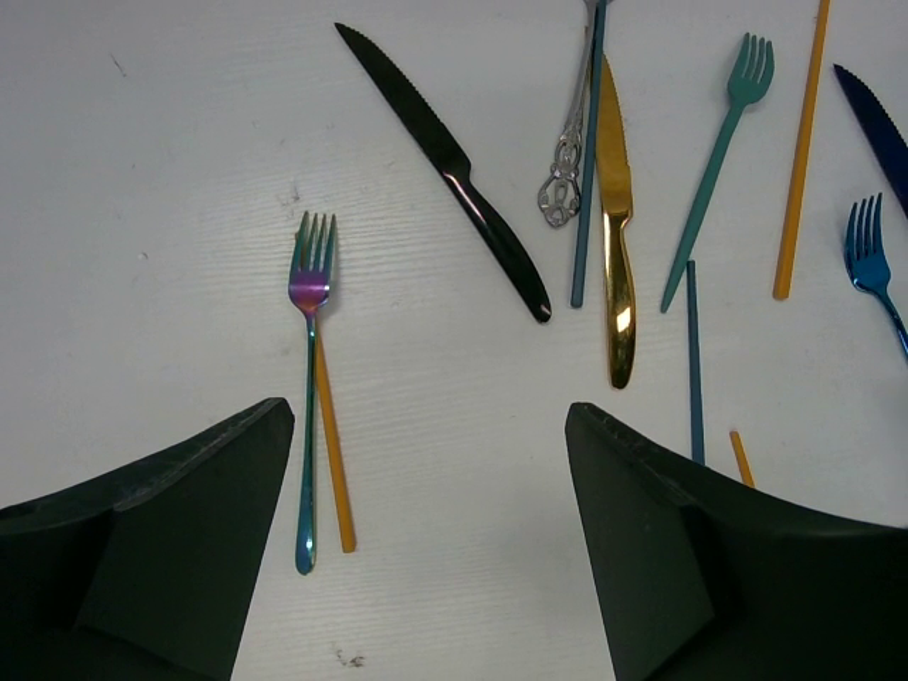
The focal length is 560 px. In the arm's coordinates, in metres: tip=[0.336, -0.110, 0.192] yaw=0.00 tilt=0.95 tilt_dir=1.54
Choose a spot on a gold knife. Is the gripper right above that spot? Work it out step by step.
Gold knife: pixel (613, 169)
Going straight down, the gripper lands at: (427, 399)
Gap right in the picture ≈ 0.109 m
Gap up in the picture ≈ 0.135 m
Picture right, in the arm's axes = (cos(yaw), sin(yaw)) = (cos(0.00), sin(0.00)) = (1.000, 0.000)
Picture up, in the arm's axes = (-sin(yaw), cos(yaw)) = (0.000, 1.000)
Move = gap right × picture right + gap up × picture up = 0.109 × (1.000, 0.000) + 0.135 × (0.000, 1.000) = (0.109, 0.135) m
Goal = tip + move = (0.336, -0.110) + (0.109, 0.135) = (0.445, 0.025) m
Length of the move = √(0.109² + 0.135²) = 0.174 m
Lined up (within 0.02 m)? 0.174 ≥ 0.02, so no
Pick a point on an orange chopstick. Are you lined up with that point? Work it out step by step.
Orange chopstick: pixel (799, 170)
Going straight down, the gripper lands at: (427, 399)
Gap right in the picture ≈ 0.222 m
Gap up in the picture ≈ 0.136 m
Picture right, in the arm's axes = (cos(yaw), sin(yaw)) = (cos(0.00), sin(0.00)) = (1.000, 0.000)
Picture up, in the arm's axes = (-sin(yaw), cos(yaw)) = (0.000, 1.000)
Move = gap right × picture right + gap up × picture up = 0.222 × (1.000, 0.000) + 0.136 × (0.000, 1.000) = (0.222, 0.136) m
Goal = tip + move = (0.336, -0.110) + (0.222, 0.136) = (0.558, 0.026) m
Length of the move = √(0.222² + 0.136²) = 0.260 m
Lined up (within 0.02 m)? 0.260 ≥ 0.02, so no
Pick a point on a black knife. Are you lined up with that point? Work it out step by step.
Black knife: pixel (430, 134)
Going straight down, the gripper lands at: (427, 399)
Gap right in the picture ≈ 0.001 m
Gap up in the picture ≈ 0.155 m
Picture right, in the arm's axes = (cos(yaw), sin(yaw)) = (cos(0.00), sin(0.00)) = (1.000, 0.000)
Picture up, in the arm's axes = (-sin(yaw), cos(yaw)) = (0.000, 1.000)
Move = gap right × picture right + gap up × picture up = 0.001 × (1.000, 0.000) + 0.155 × (0.000, 1.000) = (0.001, 0.155) m
Goal = tip + move = (0.336, -0.110) + (0.001, 0.155) = (0.337, 0.045) m
Length of the move = √(0.001² + 0.155²) = 0.155 m
Lined up (within 0.02 m)? 0.155 ≥ 0.02, so no
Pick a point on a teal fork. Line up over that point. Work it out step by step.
Teal fork: pixel (755, 67)
Going straight down, the gripper lands at: (427, 399)
Gap right in the picture ≈ 0.192 m
Gap up in the picture ≈ 0.194 m
Picture right, in the arm's axes = (cos(yaw), sin(yaw)) = (cos(0.00), sin(0.00)) = (1.000, 0.000)
Picture up, in the arm's axes = (-sin(yaw), cos(yaw)) = (0.000, 1.000)
Move = gap right × picture right + gap up × picture up = 0.192 × (1.000, 0.000) + 0.194 × (0.000, 1.000) = (0.192, 0.194) m
Goal = tip + move = (0.336, -0.110) + (0.192, 0.194) = (0.528, 0.084) m
Length of the move = √(0.192² + 0.194²) = 0.273 m
Lined up before moving (within 0.02 m)? 0.273 ≥ 0.02, so no
